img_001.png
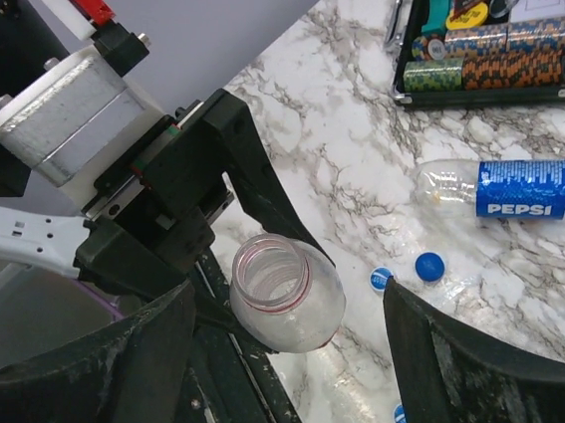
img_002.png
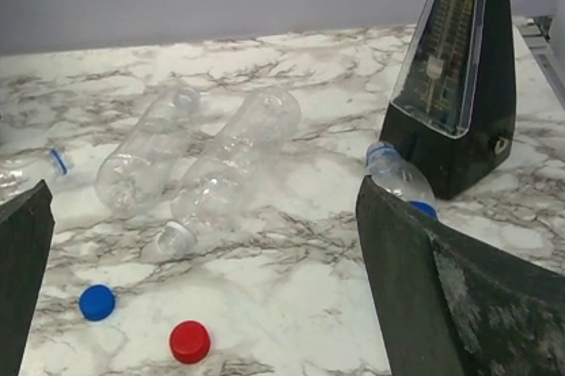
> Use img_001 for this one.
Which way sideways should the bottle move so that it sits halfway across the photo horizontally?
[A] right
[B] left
B
